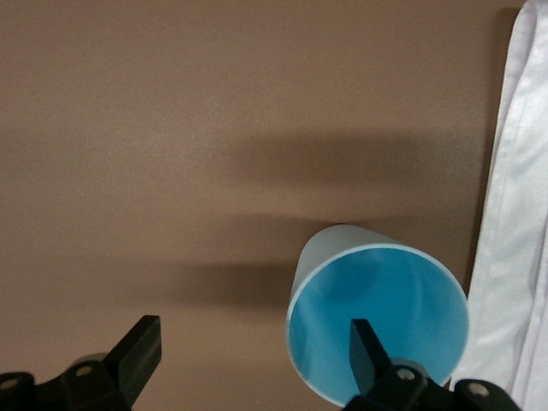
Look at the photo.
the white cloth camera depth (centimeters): 22.5
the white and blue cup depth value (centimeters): 17.8
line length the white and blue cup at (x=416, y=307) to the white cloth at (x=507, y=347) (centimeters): 10.3
